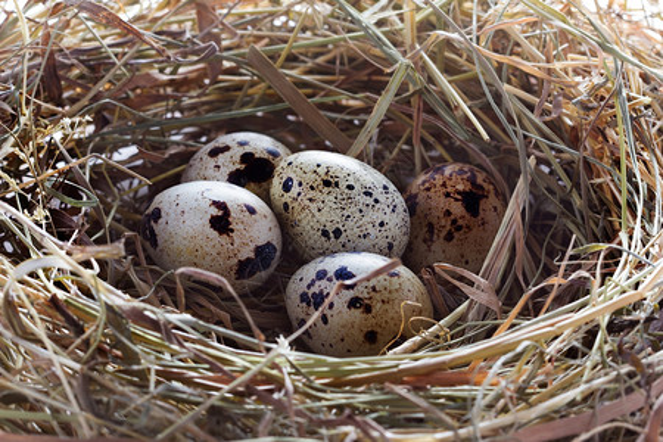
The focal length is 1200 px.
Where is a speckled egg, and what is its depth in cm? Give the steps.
Location: (355, 304)
Endpoints: (286, 302), (432, 307)
Apparent size = sqrt((432 - 286)^2 + (307 - 302)^2) = 146 px
True size ≈ 3.1 cm
Distance from the camera = focal length * true size / apparent size = 1200 * 3.1 / 146 = 25.5 cm
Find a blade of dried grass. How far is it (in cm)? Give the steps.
Location: (298, 100)
Endpoints: (249, 47), (346, 151)
Apparent size = sqrt((346 - 249)^2 + (151 - 47)^2) = 142 px
True size ≈ 3.5 cm
Distance from the camera = focal length * true size / apparent size = 1200 * 3.5 / 142 = 29.6 cm
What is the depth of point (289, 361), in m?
0.215
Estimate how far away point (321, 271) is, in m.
0.262
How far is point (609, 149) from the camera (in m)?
0.276
